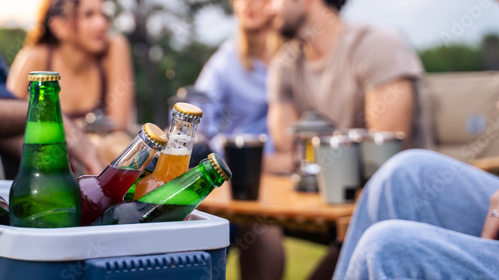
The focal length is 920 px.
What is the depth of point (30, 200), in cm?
83.8
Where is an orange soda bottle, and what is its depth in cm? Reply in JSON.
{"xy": [173, 149], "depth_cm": 93.0}
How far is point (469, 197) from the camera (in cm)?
137.5
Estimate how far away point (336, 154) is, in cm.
171.4
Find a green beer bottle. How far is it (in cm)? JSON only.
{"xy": [44, 163], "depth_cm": 84.8}
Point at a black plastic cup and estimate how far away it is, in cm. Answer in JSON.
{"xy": [245, 163], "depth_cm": 173.5}
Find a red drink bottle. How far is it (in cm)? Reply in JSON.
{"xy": [119, 174], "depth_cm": 91.7}
